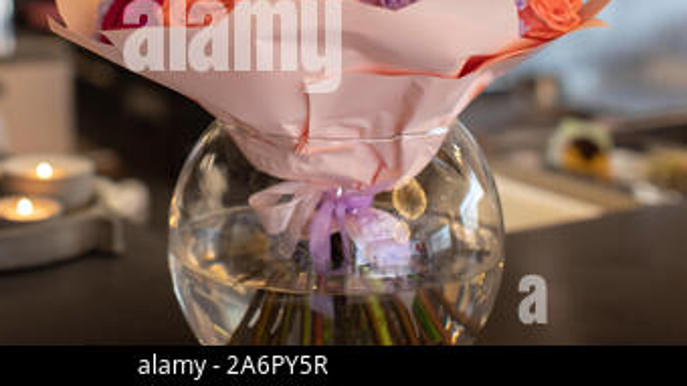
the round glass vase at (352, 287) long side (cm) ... 19.7
